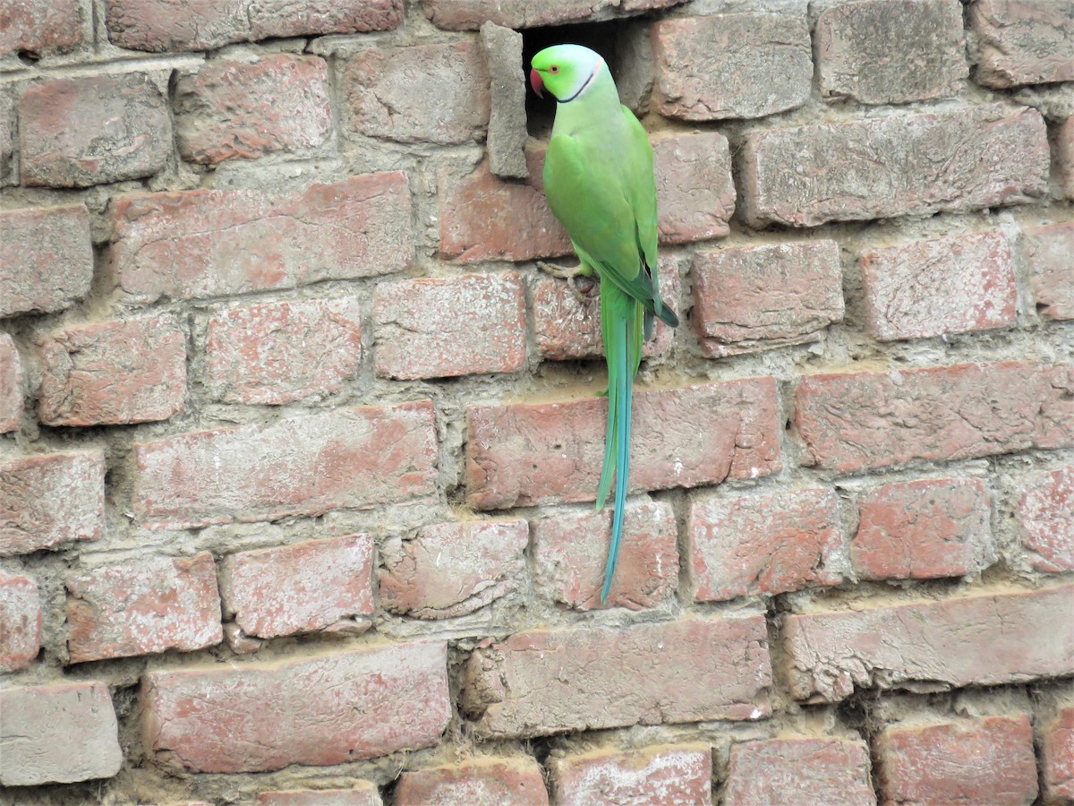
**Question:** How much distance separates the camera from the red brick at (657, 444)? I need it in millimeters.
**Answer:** 1135 mm, roughly.

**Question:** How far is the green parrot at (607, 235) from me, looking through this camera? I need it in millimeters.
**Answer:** About 1108 mm from the camera.

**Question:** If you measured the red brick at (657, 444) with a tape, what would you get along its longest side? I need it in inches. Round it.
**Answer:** 9 in end to end.

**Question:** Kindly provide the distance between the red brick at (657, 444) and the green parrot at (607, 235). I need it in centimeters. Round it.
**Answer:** About 15 cm apart.

